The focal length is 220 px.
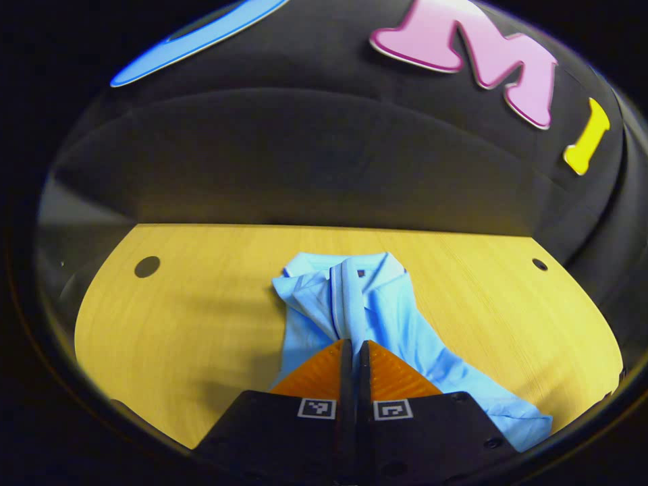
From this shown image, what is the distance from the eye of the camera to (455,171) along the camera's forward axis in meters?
0.276

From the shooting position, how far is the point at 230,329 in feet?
0.657

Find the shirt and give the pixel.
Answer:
(366,310)

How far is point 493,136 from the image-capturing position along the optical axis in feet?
0.713

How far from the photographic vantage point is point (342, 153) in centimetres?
25.5

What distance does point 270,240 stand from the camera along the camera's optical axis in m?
0.329

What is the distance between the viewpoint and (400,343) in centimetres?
19.2

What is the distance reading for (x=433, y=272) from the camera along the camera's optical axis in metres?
0.293

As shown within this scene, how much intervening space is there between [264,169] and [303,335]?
0.232 meters

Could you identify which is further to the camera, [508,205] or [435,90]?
[508,205]

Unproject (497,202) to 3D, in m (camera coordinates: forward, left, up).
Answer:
(0.321, -0.340, 0.097)

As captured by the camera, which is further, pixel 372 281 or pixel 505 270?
pixel 505 270

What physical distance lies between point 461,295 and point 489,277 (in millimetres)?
96

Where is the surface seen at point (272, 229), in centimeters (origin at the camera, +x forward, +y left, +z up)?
(35.2, 8.7, 2.5)

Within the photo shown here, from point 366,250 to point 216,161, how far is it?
265 mm

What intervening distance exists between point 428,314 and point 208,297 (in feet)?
0.894

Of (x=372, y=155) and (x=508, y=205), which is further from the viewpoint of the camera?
(x=508, y=205)

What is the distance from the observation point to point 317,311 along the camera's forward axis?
0.198m
